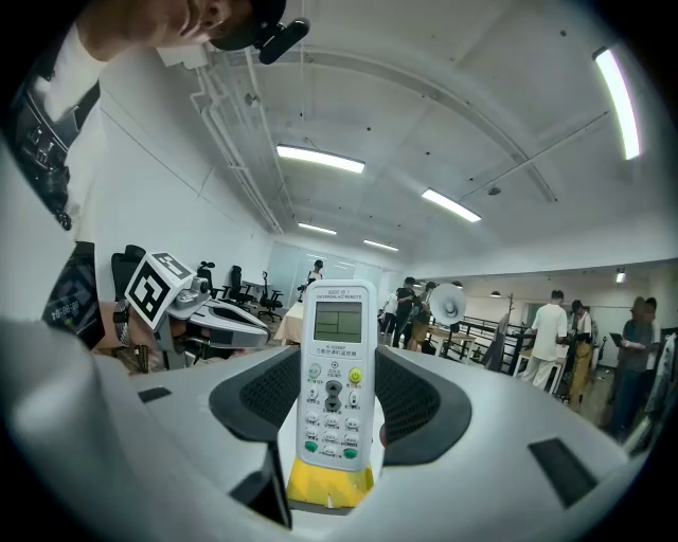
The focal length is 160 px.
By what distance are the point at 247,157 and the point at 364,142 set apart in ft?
8.051

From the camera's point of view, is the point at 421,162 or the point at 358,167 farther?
the point at 421,162

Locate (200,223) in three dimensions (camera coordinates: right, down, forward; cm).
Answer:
(-248.0, -86.1, 230.8)

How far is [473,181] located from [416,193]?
121.6cm

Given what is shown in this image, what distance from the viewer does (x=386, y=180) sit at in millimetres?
3088

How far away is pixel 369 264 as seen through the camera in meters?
6.069

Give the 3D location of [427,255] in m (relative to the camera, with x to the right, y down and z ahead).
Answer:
(2.935, -0.520, 4.852)

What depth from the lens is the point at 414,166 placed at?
2.478 metres

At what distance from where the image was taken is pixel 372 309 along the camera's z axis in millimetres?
98

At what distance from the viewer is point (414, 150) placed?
84.01 inches

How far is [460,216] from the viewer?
337.0 cm

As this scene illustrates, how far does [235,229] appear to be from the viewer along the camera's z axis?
355.7 cm

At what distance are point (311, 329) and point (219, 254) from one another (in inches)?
160.10

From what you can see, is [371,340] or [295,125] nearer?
[371,340]

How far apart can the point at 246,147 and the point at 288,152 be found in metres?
1.577

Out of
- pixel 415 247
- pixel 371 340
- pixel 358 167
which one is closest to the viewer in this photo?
pixel 371 340

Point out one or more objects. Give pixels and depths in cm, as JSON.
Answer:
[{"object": "white remote control", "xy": [337, 376], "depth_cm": 9.3}]

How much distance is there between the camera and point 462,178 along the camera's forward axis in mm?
2274
